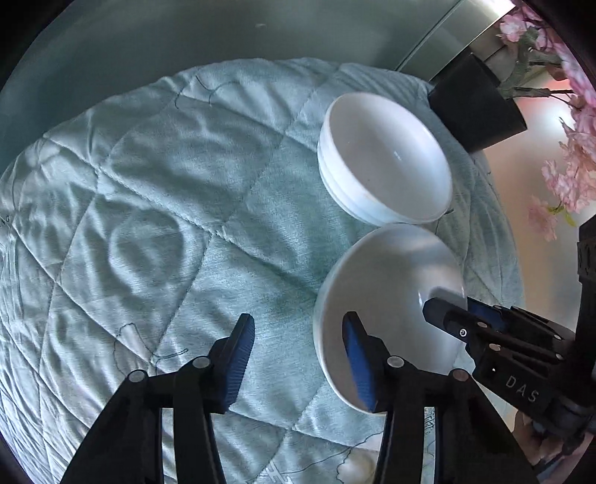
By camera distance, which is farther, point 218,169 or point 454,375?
point 218,169

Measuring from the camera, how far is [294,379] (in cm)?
12.6

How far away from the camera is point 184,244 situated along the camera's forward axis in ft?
0.391

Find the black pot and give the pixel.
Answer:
(477, 103)

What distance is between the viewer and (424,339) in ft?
0.468

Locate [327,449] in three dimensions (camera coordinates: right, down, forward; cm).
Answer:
(2.2, 14.2, 12.5)

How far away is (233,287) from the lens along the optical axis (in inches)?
4.89

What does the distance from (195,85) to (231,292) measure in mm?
160

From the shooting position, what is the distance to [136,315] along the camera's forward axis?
4.21 inches

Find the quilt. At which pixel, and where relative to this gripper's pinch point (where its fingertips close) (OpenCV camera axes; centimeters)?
(156, 209), offset (-8.4, -6.4, -1.5)

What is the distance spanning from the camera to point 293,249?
0.136 meters

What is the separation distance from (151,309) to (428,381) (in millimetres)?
139

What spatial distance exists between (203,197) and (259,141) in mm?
53

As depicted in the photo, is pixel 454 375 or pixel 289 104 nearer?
pixel 454 375

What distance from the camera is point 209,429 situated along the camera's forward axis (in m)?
0.047

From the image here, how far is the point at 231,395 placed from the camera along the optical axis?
7.0 cm

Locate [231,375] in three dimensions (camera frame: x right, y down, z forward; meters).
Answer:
(-0.024, 0.043, 0.074)

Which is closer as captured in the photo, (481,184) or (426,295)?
(426,295)

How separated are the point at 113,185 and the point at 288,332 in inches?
5.75
